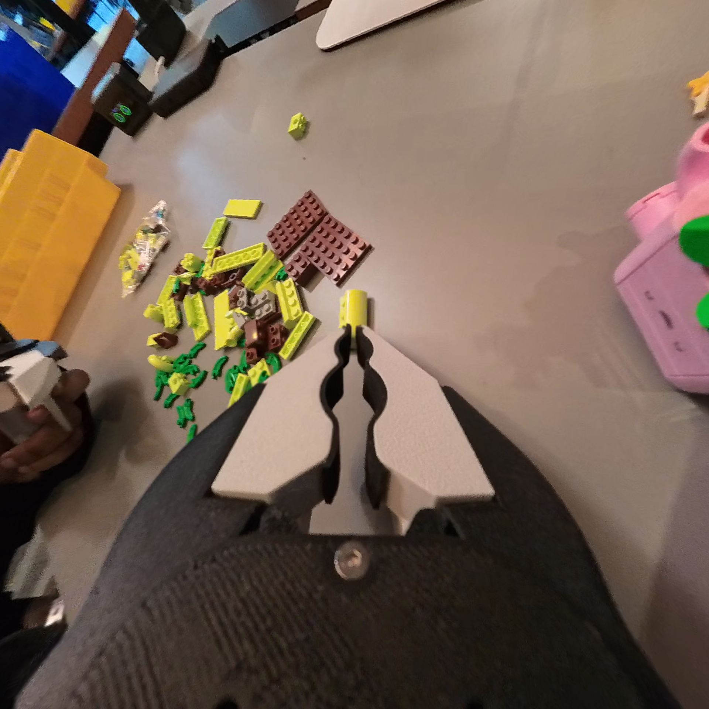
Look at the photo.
Please compare the grey counter at (x=460, y=192) and the spot at (x=39, y=37) and say which is nearer to the camera.
(A) the grey counter at (x=460, y=192) (B) the spot at (x=39, y=37)
(A)
Tell me the distance from the viewpoint to the spot at (x=372, y=247).
(A) 0.709 meters (B) 0.178 meters (C) 0.356 meters
(B)
How far are the grey counter at (x=460, y=192) and the spot at (x=372, y=247) from each other?
(A) 0.012 meters (B) 0.055 meters (C) 0.026 meters
(B)
